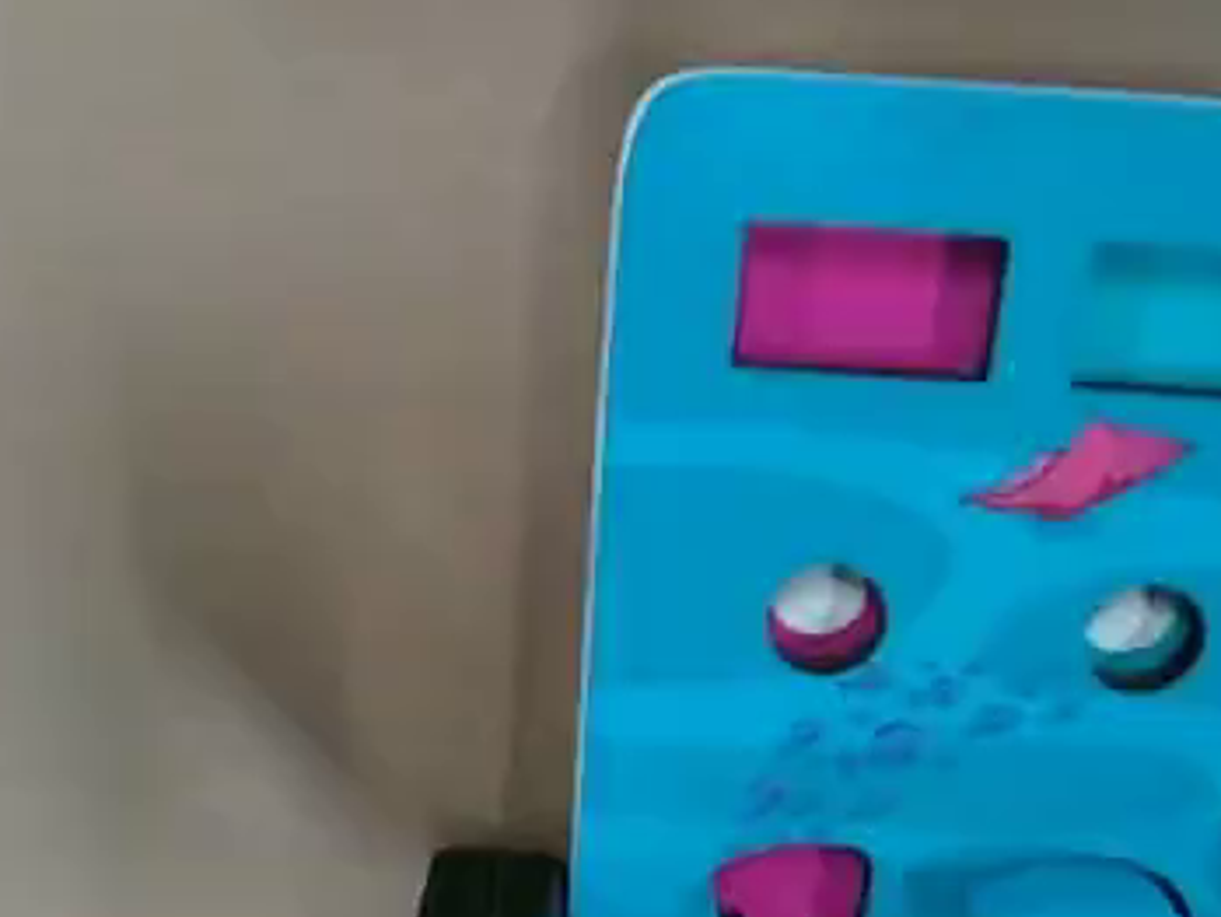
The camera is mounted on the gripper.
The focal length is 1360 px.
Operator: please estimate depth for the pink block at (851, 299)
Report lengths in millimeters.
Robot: 125 millimeters
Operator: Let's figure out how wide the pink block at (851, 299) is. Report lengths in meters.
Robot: 0.013 meters
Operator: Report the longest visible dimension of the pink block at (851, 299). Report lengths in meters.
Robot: 0.024 meters
